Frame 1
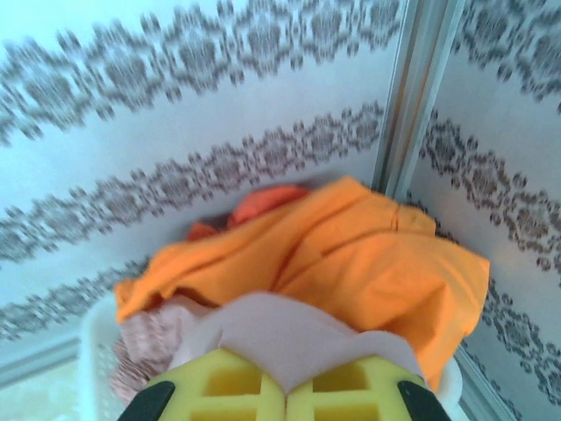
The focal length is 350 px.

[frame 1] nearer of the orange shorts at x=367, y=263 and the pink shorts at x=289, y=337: the pink shorts
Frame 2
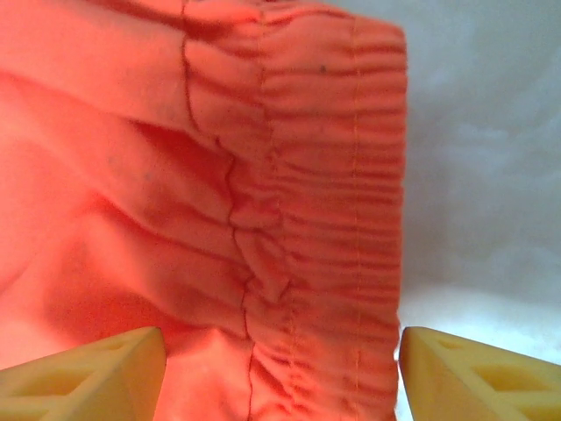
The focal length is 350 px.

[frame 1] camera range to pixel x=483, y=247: 38.1 cm
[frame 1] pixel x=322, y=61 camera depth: 33.2 cm
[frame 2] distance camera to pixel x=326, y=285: 8.5 cm
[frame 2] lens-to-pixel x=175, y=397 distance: 10.8 cm
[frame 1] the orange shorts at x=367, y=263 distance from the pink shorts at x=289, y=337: 26.4 cm
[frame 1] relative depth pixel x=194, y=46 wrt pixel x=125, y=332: -6.9 cm
